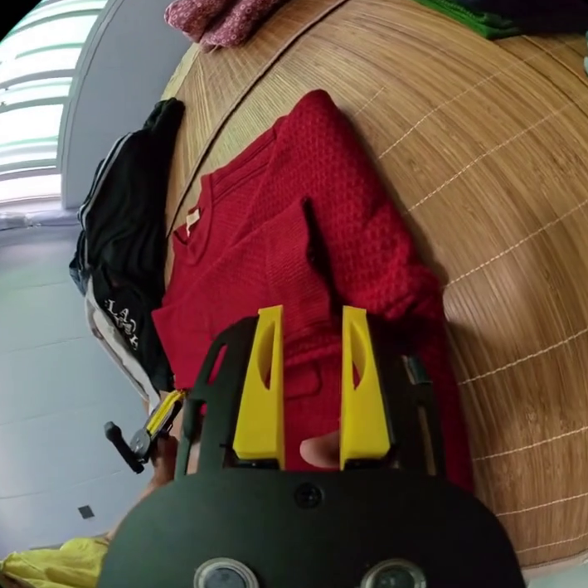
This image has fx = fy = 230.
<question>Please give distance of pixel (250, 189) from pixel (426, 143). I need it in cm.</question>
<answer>19.6 cm.</answer>
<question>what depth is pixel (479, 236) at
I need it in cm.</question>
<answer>11.8 cm.</answer>
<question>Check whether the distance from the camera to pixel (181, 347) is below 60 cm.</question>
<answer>Yep.</answer>
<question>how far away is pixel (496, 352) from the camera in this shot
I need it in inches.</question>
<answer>4.3 in.</answer>
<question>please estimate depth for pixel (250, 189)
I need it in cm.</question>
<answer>26.3 cm.</answer>
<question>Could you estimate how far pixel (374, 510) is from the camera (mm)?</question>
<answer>35 mm.</answer>
